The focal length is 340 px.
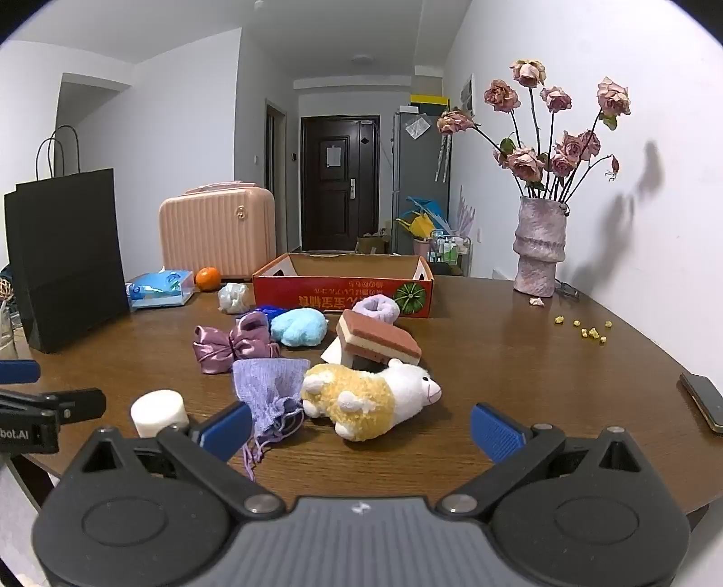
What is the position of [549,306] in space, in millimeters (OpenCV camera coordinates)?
(425, -45, 682)

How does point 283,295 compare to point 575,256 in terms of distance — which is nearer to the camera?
point 283,295

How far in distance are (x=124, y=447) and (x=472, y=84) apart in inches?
102.56

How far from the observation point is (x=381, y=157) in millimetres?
4530

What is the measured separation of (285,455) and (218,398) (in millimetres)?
129

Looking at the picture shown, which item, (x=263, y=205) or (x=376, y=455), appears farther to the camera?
(x=263, y=205)

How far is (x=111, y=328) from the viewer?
0.543m

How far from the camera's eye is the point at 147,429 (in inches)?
10.52

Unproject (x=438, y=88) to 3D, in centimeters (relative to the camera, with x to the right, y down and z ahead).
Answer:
(88.3, -274.0, 310.2)

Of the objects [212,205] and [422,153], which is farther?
[422,153]

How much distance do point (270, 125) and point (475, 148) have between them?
108.92 inches

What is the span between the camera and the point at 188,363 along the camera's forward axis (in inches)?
16.98

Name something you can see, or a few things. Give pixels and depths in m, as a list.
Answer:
- dark entrance door [340,180]: 4.697 m
- tall grey fridge [418,180]: 3.029 m

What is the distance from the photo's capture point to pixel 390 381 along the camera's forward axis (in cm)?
31.0

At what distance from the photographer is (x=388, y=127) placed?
430.7cm

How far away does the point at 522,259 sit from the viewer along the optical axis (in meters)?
0.756

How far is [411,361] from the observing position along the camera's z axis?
1.360 ft

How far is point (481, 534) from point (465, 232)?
257.3cm
